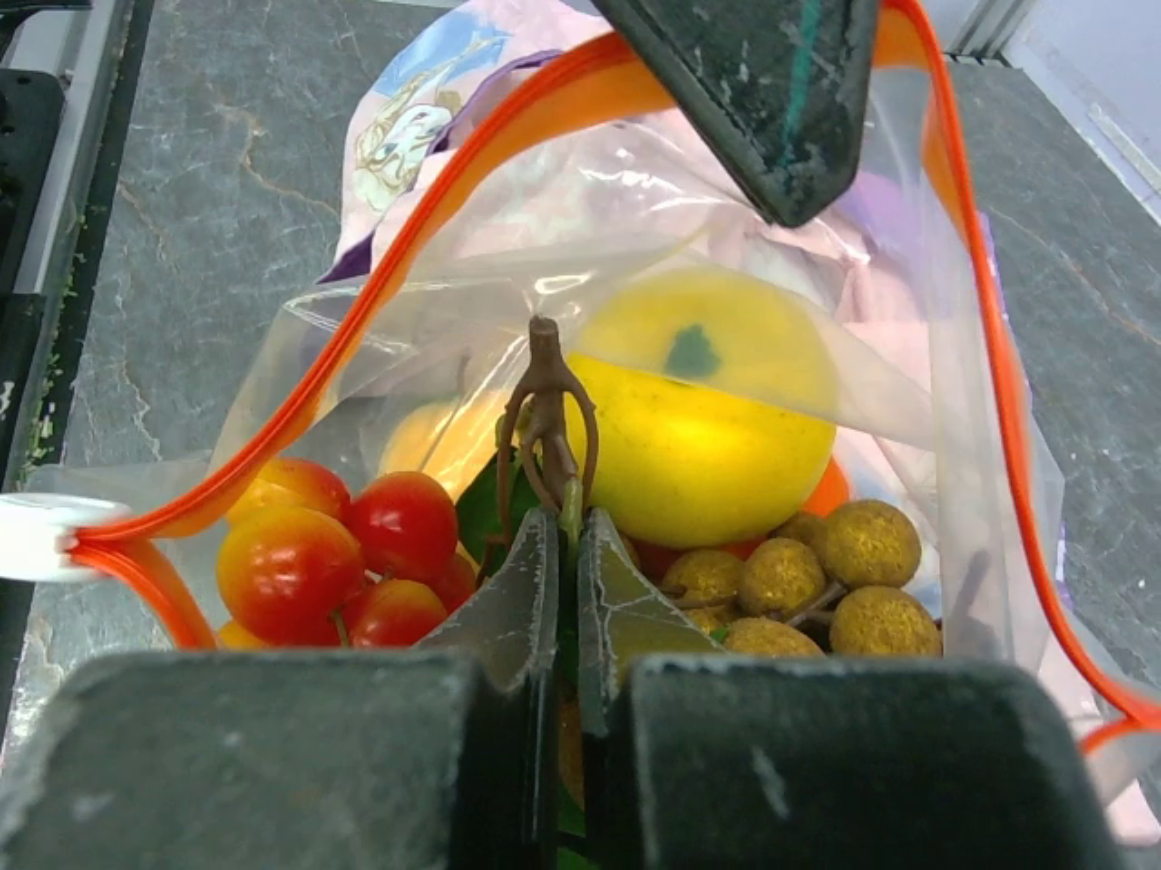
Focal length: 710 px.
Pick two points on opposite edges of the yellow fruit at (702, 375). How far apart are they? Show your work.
Physical size ≈ 7.3 cm
Opposite edges: (684, 271), (732, 540)
Apparent size = √((732 - 684)² + (540 - 271)²) = 273 px
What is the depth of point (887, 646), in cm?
14.1
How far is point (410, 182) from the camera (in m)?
0.325
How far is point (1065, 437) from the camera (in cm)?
39.0
